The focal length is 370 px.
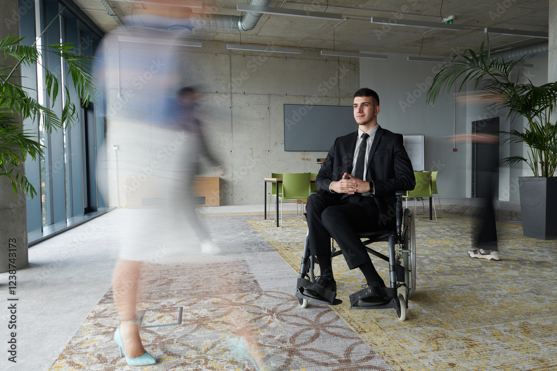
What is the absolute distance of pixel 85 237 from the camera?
4723 millimetres

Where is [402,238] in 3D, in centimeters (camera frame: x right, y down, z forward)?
(73, 31, 214)

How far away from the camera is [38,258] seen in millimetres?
3494

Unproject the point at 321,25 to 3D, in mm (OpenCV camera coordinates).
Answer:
(958, -3549, 8133)

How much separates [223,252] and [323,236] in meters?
1.87

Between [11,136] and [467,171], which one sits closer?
[11,136]

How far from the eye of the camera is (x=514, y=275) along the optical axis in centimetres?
279

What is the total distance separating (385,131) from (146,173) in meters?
1.56

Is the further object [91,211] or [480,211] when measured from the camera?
[91,211]

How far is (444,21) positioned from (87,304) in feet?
24.2

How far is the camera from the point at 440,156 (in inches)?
417

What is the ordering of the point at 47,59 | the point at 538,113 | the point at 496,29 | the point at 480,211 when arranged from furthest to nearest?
the point at 496,29
the point at 47,59
the point at 538,113
the point at 480,211

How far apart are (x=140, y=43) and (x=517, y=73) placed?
11.7 metres

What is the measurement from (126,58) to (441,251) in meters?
3.46

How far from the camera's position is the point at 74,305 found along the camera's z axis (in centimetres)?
228

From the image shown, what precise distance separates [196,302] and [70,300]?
0.84 m

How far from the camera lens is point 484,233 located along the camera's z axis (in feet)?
11.7

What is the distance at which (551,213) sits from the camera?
4219 mm

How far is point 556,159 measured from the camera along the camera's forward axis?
4.22 meters

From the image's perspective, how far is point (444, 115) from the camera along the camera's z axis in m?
10.6

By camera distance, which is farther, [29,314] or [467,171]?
[467,171]

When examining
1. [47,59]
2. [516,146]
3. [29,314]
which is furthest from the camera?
[516,146]

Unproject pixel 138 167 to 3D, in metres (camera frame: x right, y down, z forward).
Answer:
(-0.47, -0.06, 1.24)
